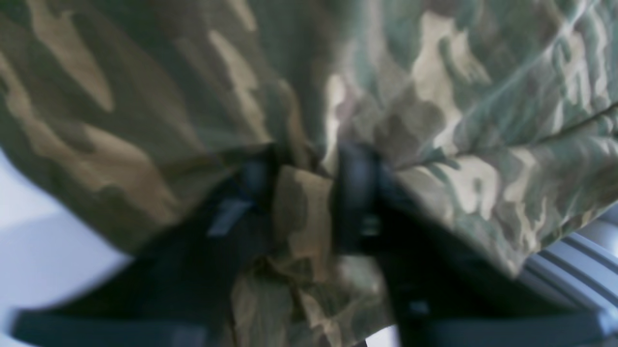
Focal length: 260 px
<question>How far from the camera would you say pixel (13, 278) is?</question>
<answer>about 102 millimeters</answer>
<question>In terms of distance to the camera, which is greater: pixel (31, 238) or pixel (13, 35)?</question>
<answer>pixel (31, 238)</answer>
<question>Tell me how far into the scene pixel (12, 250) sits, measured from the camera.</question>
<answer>about 98 millimeters</answer>
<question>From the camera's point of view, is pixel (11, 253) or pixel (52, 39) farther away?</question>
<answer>pixel (11, 253)</answer>
